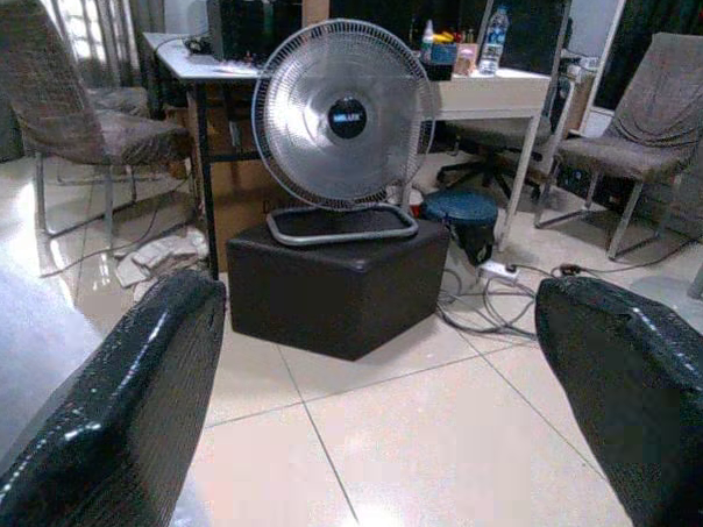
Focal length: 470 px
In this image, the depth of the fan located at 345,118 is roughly four feet.
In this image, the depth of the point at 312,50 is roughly four feet.
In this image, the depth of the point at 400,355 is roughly four feet.
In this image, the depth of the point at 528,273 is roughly five feet.
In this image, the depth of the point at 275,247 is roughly four feet.
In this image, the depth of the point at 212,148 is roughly four feet.
